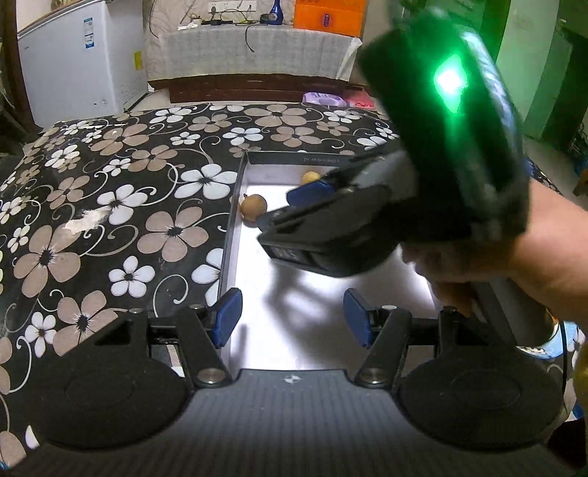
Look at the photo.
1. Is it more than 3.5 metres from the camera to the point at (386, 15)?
no
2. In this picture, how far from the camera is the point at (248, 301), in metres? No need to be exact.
approximately 0.20 metres
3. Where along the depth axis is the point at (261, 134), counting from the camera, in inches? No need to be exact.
approximately 15 inches
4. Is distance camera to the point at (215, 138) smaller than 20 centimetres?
no
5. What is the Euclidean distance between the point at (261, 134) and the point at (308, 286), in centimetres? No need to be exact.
approximately 26 centimetres
